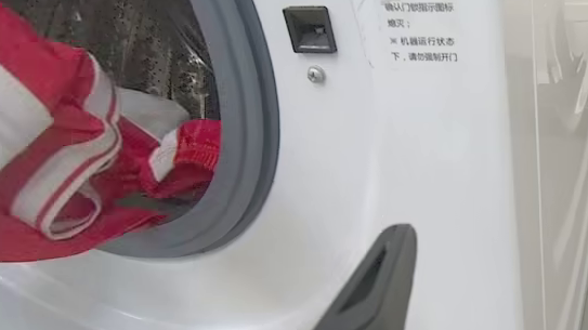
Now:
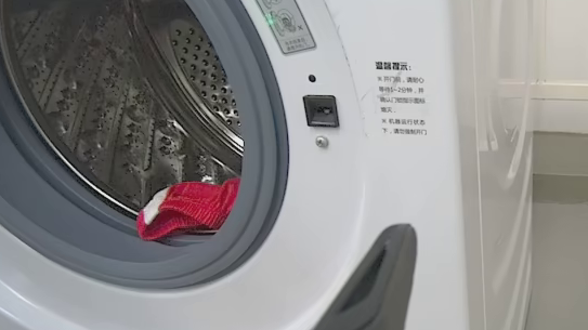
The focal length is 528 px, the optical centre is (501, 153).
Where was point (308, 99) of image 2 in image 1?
[290, 12]
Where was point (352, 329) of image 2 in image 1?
on the gripper
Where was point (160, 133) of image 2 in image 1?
[175, 71]
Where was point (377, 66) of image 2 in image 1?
out of view
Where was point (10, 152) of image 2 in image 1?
out of view
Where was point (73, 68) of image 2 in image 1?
out of view
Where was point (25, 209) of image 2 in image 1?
hidden
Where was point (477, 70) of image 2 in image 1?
out of view
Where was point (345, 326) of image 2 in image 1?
on the gripper
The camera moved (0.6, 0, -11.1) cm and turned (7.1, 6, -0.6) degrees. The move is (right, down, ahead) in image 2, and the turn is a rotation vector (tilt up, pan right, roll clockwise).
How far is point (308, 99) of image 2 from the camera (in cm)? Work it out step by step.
Same point in image 1: (290, 12)
Lens distortion: small
With the camera's turn undone = (290, 12) rotated by (-7.1, -6, 0.6) degrees = (231, 73)
Shift in x = 231 − 308 = -77 px
Pixels from centre = 231 − 501 = -270 px
Depth = (focal length × move right − pixels from centre × move ahead) / shift = (528 × 0.6 − (-270) × (-11.1)) / (-77) = (316.8 − 2997) / (-77) = -2680.2 / (-77) = 34.8 cm
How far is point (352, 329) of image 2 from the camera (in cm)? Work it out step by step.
Same point in image 1: it moves with the camera, so can't triangulate
Estimated depth ≈ 7.2 cm
